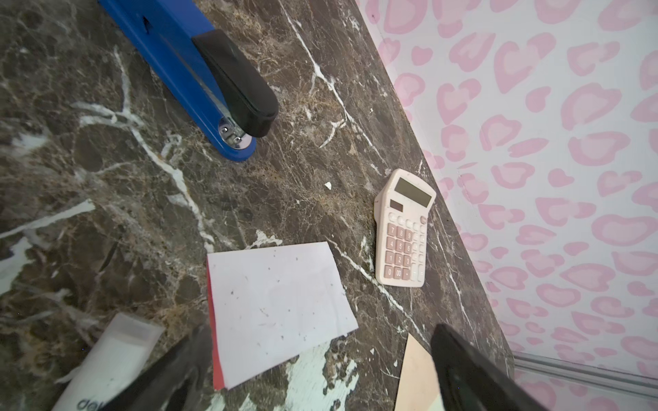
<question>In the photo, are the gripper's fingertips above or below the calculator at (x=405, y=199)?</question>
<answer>Below.</answer>
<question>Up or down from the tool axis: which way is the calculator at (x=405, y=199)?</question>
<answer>Down.</answer>
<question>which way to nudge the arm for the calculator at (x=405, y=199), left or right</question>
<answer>Right.</answer>
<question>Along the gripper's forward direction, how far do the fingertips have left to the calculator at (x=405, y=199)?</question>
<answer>Roughly 238mm.</answer>
